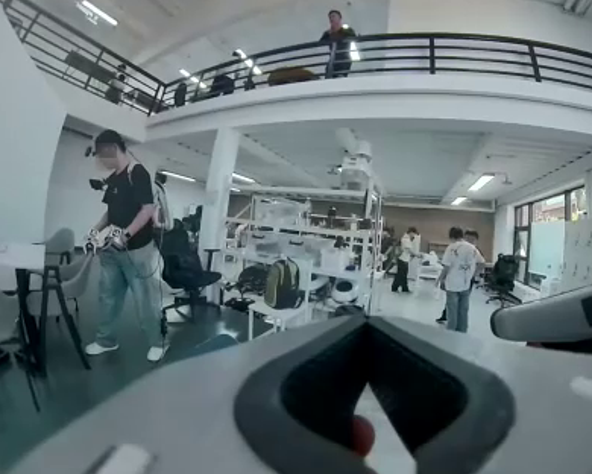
Relative to the camera, the surface at <176, 116> sits at a depth of 3.33 metres.
Measured point to point, the surface at <216, 114> and the surface at <357, 47> are 2.10 metres apart.
In this image, the depth of the surface at <357, 47> is roughly 2.25 metres.
Comparing the surface at <280, 149> and the surface at <211, 233>, the smaller distance from the camera belongs to the surface at <211, 233>.
From the camera's viewpoint, the closer of the surface at <198, 82> and the surface at <491, 32> is the surface at <491, 32>.
The camera sees the surface at <216, 114> at a depth of 2.98 metres.
